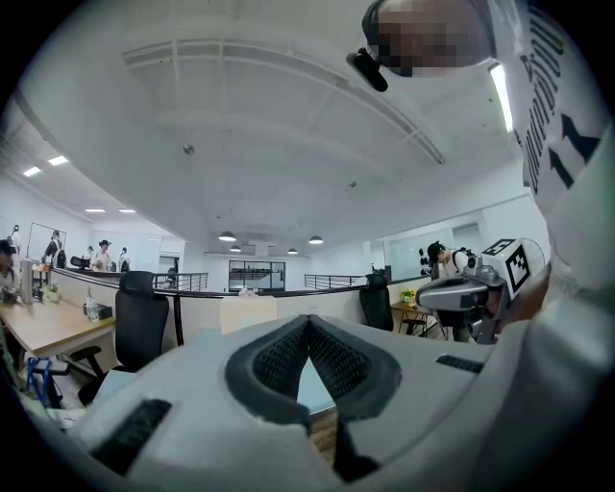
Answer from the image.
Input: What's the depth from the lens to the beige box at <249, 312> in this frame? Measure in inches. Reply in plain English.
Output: From the lens, the beige box at <249, 312> is about 22.0 inches away.
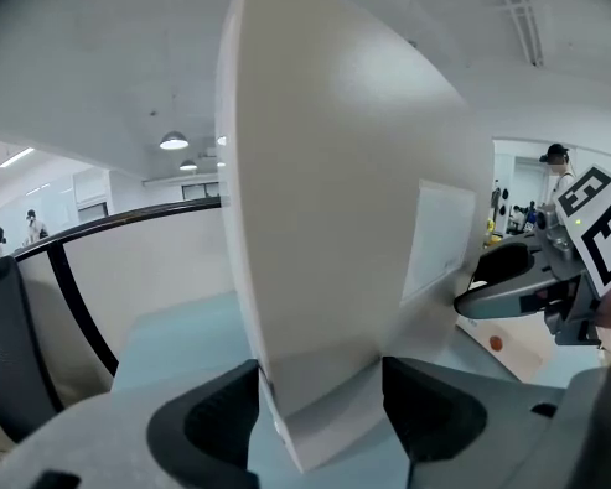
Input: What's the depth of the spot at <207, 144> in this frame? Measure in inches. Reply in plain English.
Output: From the lens, the spot at <207, 144> is about 206.2 inches away.
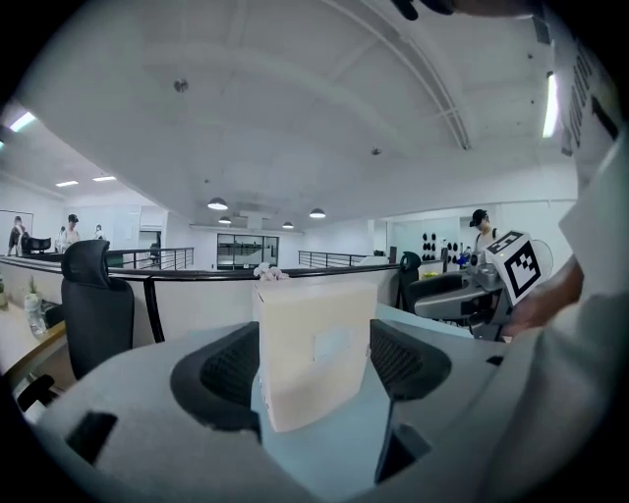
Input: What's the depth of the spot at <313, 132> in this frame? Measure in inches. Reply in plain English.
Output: From the lens, the spot at <313, 132> is about 103.1 inches away.
